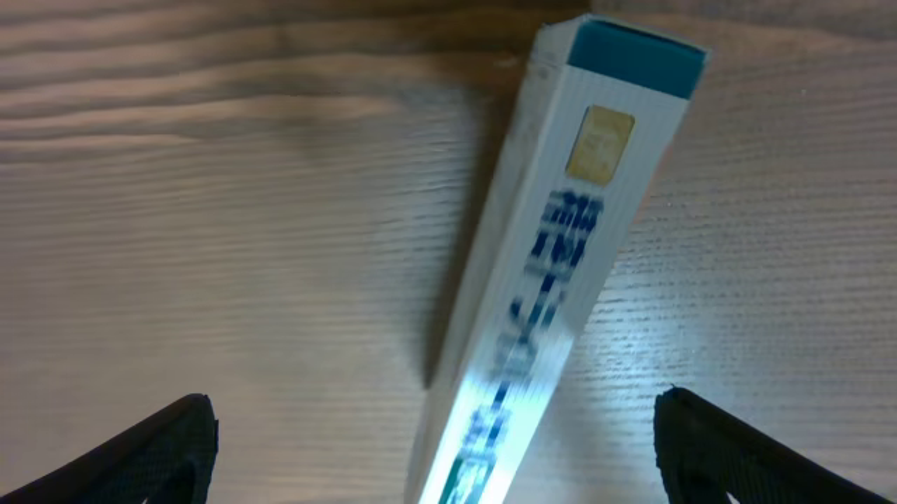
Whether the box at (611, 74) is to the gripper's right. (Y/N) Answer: Y
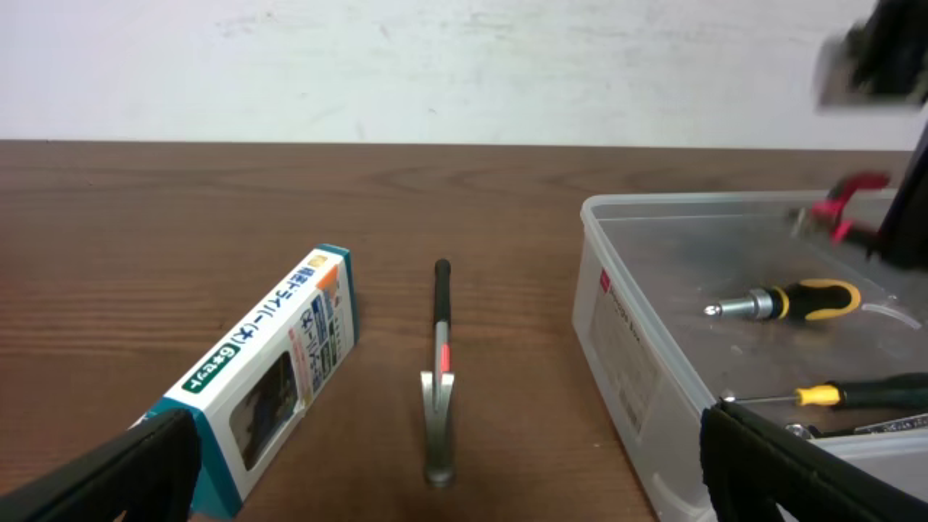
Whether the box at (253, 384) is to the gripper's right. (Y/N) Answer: N
